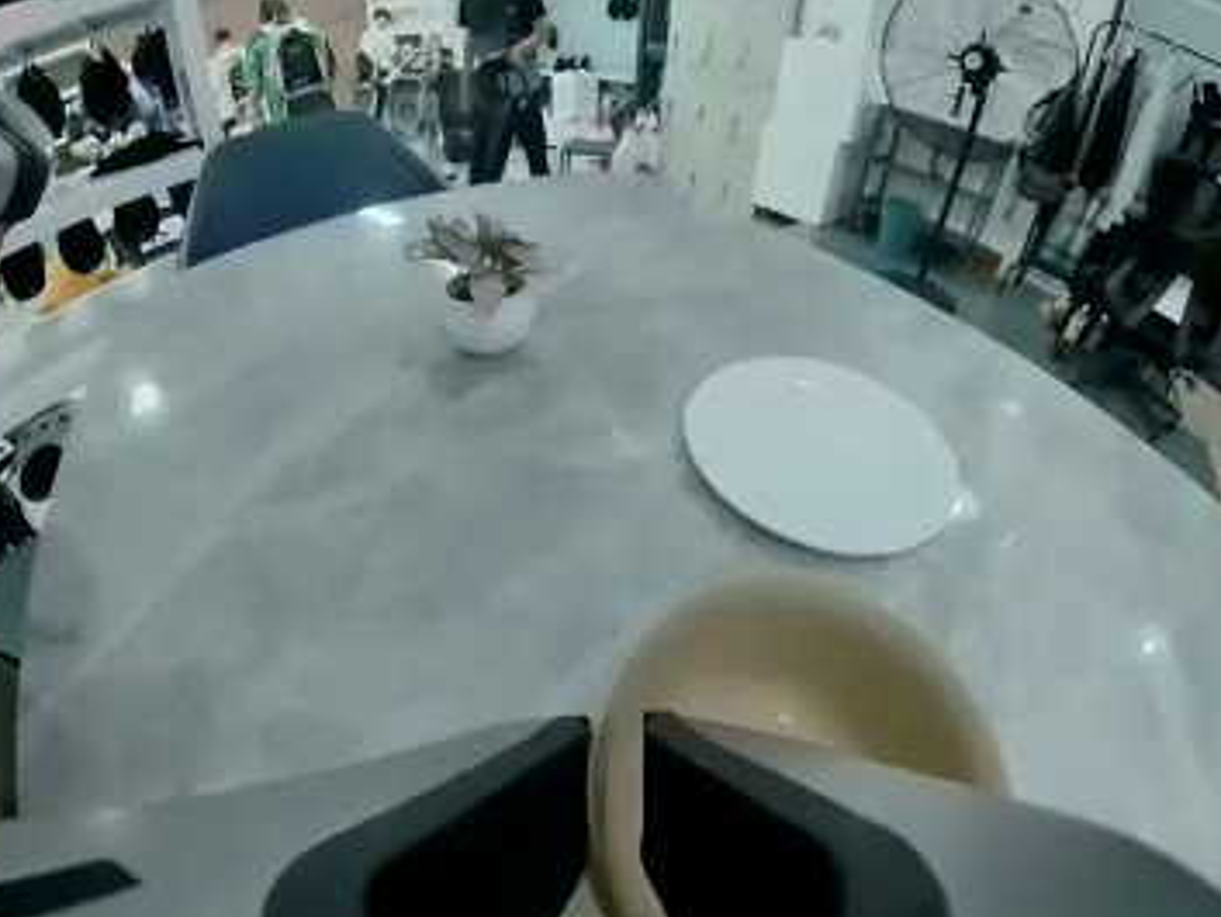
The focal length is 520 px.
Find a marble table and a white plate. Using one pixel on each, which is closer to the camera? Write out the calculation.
Marble table: at (271, 517), depth ~ 23.6 cm
White plate: at (821, 455), depth ~ 27.4 cm
Compare the depths: 23.6 < 27.4
Closer: marble table
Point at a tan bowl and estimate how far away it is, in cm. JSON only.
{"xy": [828, 669], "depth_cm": 13.7}
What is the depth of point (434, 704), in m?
0.18
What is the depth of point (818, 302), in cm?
41.5
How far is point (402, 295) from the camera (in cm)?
40.4
